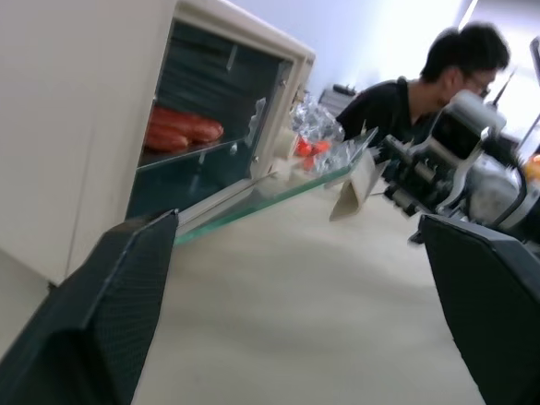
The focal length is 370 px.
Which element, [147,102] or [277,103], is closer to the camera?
[147,102]

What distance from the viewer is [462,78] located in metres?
0.933

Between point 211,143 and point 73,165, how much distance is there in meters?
0.165

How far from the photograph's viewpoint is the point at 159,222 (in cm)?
8.6

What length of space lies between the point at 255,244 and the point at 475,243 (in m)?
0.313

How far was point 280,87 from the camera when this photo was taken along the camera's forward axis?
40.7cm

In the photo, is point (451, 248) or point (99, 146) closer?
point (451, 248)

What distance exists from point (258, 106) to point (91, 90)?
9.74 inches

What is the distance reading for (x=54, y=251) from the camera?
218 mm

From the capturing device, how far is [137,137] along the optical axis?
7.33 inches

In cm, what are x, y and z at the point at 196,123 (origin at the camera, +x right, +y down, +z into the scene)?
(-6.8, -7.3, 33.5)

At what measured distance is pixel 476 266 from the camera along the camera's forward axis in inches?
2.93

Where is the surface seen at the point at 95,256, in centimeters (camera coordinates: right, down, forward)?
(-3.3, 1.0, 6.8)

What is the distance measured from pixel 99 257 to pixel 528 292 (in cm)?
7.7

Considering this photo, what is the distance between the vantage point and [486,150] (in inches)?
12.76

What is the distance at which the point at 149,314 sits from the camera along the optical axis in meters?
0.077

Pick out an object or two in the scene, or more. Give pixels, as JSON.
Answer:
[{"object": "person", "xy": [423, 99]}]
